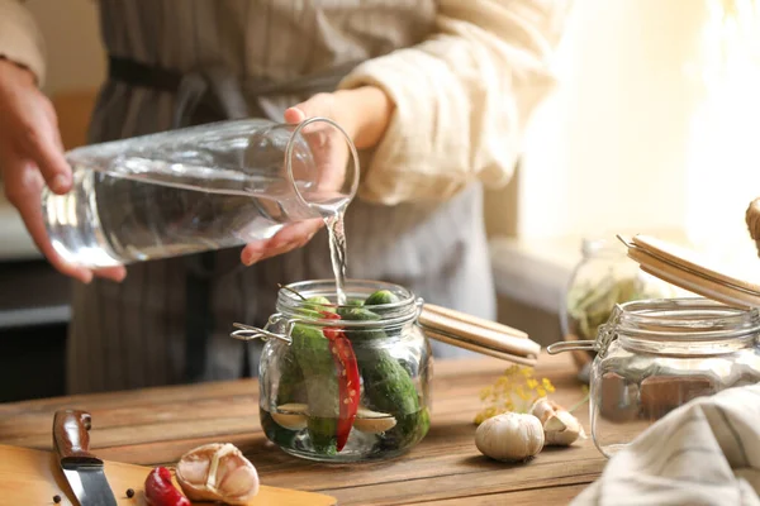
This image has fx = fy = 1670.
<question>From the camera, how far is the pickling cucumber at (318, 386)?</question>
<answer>roughly 1085 mm</answer>
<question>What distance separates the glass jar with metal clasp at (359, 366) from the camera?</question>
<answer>roughly 1091 mm</answer>
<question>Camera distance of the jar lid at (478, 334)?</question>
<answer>roughly 1188 mm</answer>
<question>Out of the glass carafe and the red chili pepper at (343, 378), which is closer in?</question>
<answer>the red chili pepper</answer>
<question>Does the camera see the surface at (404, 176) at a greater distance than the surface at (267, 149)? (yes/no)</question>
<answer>yes</answer>
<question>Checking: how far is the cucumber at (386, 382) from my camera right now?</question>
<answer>roughly 1091 mm</answer>
